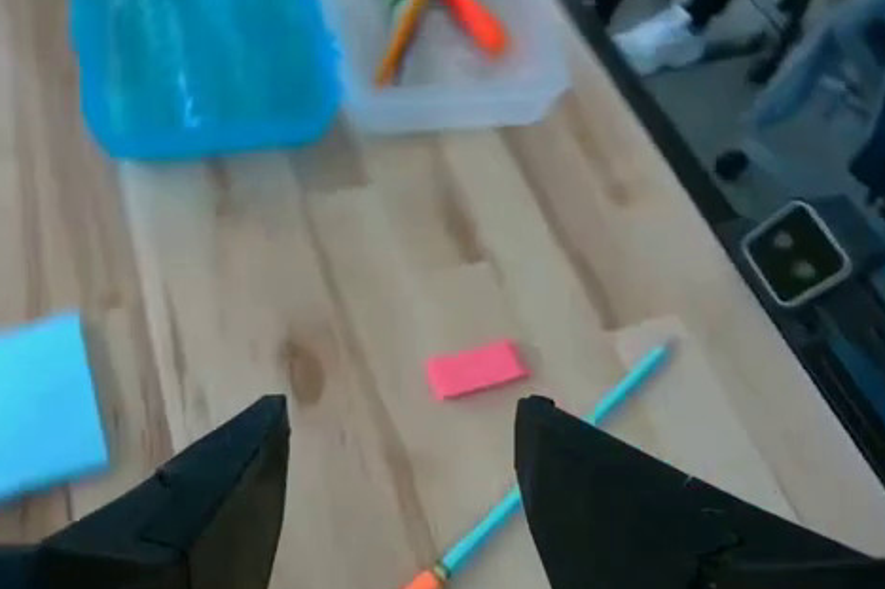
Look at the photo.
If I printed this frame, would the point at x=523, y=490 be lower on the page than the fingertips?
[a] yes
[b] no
[a]
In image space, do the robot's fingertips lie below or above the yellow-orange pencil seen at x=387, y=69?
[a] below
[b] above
[a]
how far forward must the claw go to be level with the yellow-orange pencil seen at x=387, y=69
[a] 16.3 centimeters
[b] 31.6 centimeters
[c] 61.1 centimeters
[b]
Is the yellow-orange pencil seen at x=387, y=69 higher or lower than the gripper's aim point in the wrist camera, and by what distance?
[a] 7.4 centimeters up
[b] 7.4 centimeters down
[a]
